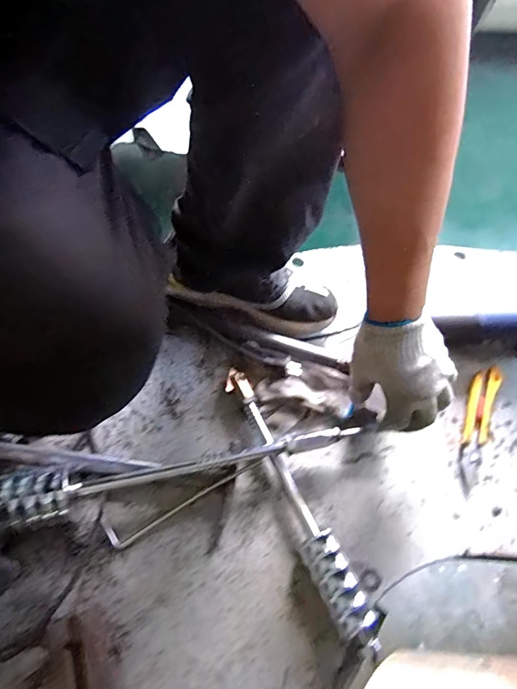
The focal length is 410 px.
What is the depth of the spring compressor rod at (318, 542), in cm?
50.6
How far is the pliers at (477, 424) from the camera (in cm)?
57.2
